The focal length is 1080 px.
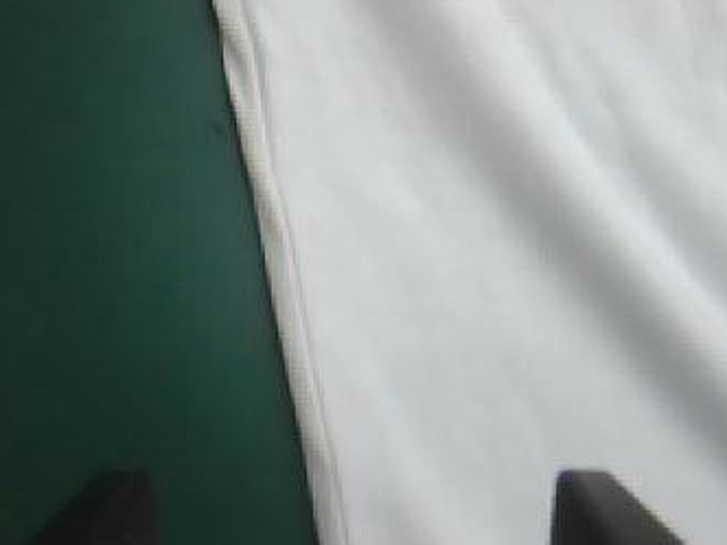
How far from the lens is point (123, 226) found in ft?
0.73

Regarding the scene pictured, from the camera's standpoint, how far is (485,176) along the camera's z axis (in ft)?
0.74

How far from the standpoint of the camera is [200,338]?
223mm

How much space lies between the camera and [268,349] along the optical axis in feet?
0.74

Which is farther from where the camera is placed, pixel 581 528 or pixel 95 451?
pixel 95 451

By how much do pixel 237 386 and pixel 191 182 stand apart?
4.4 centimetres

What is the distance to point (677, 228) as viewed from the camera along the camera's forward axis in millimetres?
235

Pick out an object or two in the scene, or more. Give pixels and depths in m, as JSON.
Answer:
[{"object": "T-shirt", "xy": [647, 121], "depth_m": 0.237}]

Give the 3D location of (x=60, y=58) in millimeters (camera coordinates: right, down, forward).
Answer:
(-63, -44, 223)

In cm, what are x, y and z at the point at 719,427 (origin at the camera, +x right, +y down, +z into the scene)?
(7.4, 3.2, 22.7)

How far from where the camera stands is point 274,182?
0.22m

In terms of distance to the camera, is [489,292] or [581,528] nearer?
[581,528]

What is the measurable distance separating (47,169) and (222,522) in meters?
0.08

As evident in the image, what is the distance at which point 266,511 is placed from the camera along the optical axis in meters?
0.22

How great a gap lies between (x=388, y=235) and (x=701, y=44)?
0.08m

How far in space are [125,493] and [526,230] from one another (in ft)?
0.44

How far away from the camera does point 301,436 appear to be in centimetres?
22.3
